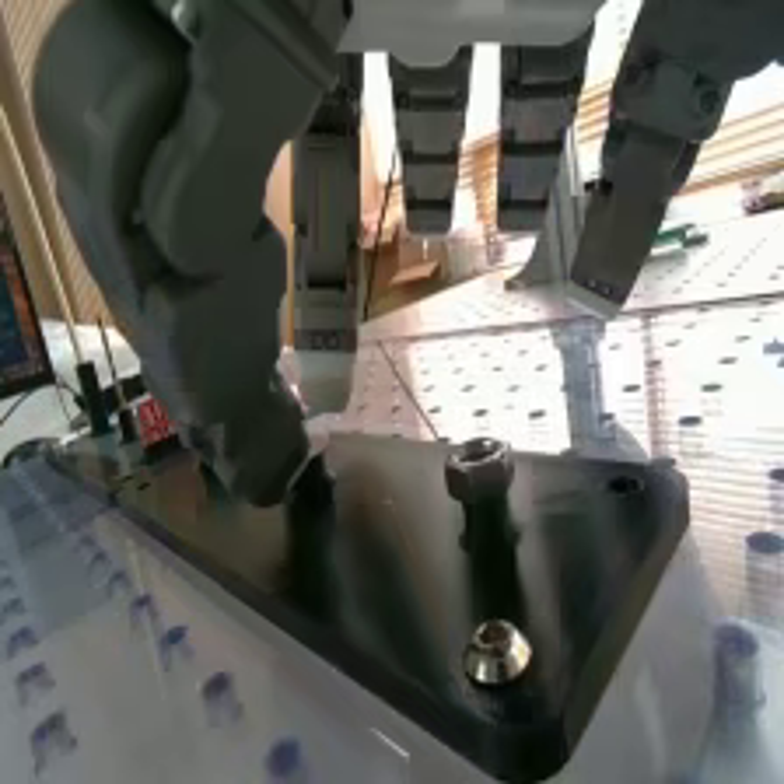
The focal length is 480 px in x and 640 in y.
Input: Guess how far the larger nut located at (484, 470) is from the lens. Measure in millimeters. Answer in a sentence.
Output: Seen from the camera, the larger nut located at (484, 470) lies at a depth of 90 millimetres.
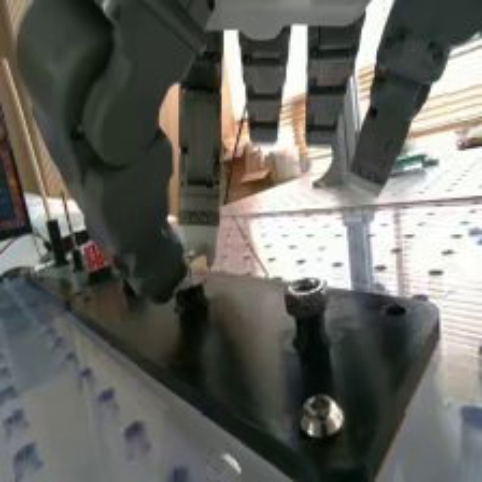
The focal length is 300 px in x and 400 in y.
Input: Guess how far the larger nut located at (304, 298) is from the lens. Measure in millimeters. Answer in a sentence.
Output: Seen from the camera, the larger nut located at (304, 298) lies at a depth of 86 millimetres.
